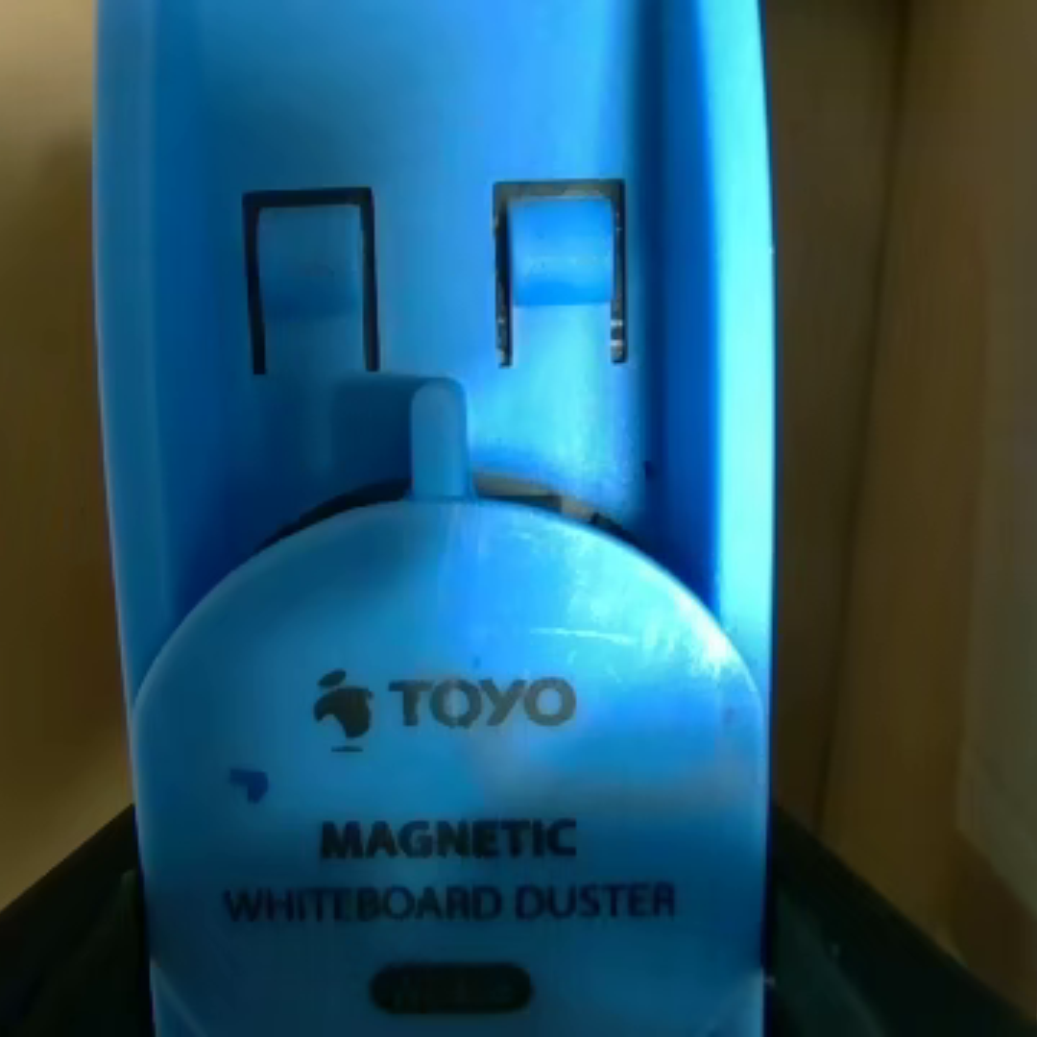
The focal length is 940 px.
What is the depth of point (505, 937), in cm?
7.3
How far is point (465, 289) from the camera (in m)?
0.078
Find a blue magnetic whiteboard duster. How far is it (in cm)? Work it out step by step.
Location: (442, 358)
Opposite edges: (113, 518), (770, 518)
Size in pixels = 770 - 113 = 657 px
Physical size ≈ 5.2 cm
Distance from the camera = focal length · physical size / size in pixels = 940 · 5.2 / 657 = 7.4 cm
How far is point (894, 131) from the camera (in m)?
0.155
